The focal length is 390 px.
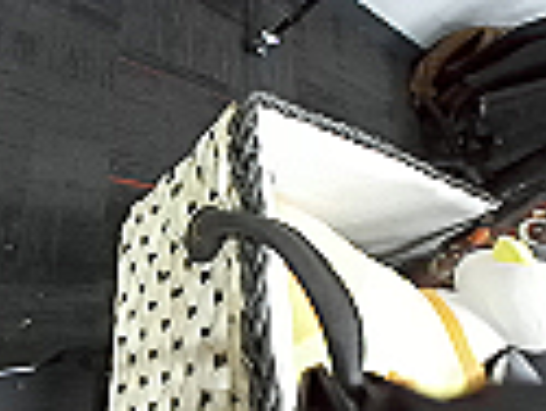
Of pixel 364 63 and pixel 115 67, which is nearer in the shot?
pixel 115 67

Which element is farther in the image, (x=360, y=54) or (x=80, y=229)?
(x=360, y=54)

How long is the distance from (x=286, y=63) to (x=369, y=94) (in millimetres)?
476

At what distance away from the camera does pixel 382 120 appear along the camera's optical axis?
168.3 cm

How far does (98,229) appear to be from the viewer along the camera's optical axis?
80.2 centimetres

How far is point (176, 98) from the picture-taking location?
1016 mm

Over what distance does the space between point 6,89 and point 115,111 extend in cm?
21.4

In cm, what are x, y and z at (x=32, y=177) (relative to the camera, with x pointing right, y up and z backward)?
(-46.6, 5.5, -74.5)

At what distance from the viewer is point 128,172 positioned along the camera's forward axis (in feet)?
2.882

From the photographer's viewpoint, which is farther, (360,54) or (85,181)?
(360,54)

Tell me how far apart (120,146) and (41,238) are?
265 millimetres

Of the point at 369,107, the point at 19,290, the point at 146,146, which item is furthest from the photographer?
the point at 369,107

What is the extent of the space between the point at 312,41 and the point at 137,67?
75.3 cm

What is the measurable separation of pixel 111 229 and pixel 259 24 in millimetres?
831

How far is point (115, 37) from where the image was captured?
946mm

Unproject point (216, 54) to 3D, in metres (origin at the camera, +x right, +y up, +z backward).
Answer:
(-0.165, 0.437, -1.142)

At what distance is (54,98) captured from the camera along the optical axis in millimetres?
811

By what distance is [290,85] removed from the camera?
52.34 inches

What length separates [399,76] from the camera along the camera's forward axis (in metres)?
1.891

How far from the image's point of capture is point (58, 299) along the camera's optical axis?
720mm

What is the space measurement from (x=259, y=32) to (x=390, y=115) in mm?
757

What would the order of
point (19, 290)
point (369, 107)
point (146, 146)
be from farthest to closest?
point (369, 107)
point (146, 146)
point (19, 290)

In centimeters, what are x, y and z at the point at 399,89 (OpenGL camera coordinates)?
(59.1, 54.1, -186.0)
